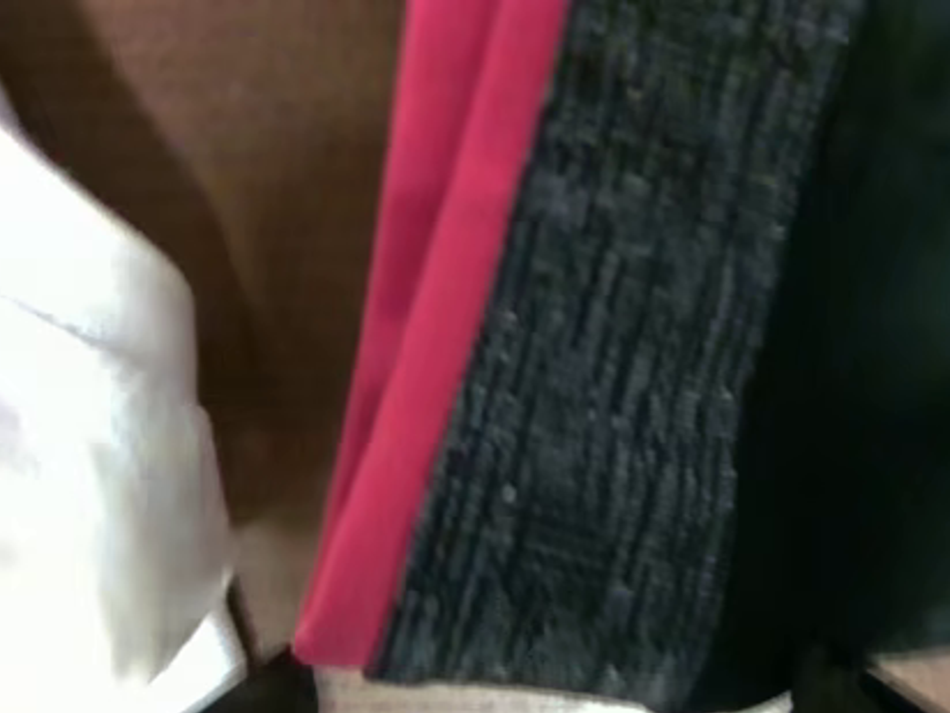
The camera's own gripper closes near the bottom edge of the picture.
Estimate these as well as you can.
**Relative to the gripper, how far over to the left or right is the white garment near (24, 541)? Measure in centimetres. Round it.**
Left by 6 cm

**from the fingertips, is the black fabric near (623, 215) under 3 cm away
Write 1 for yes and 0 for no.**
0

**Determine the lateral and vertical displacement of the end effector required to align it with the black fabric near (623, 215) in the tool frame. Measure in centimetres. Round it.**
Right by 1 cm, up by 5 cm

